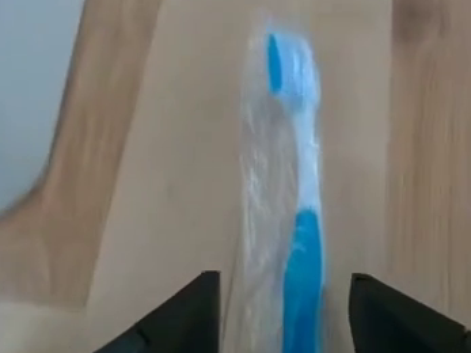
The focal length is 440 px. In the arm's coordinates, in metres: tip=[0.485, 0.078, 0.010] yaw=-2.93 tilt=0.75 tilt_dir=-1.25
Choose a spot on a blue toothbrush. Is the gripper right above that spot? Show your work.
Blue toothbrush: at (299, 308)
Spot straight below the gripper: (288, 304)
Offset right in the image ≈ 0.004 m
Offset up in the image ≈ -0.002 m
Image right, in the arm's axes = (cos(yaw), sin(yaw)) = (cos(-2.93), sin(-2.93)) = (-0.978, -0.210)
Image up, in the arm's axes = (-sin(yaw), cos(yaw)) = (0.210, -0.978)
Move = offset right · image right + offset up · image up = 0.004 · (-0.978, -0.210) + (-0.002) · (0.210, -0.978) = (-0.004, 0.001) m
Target = tip + move = (0.485, 0.078) + (-0.004, 0.001) = (0.481, 0.079) m
Distance to move = √((-0.004)² + 0.001²) = 0.004 m
Lined up (within 0.02 m)? 0.004 < 0.02, so yes
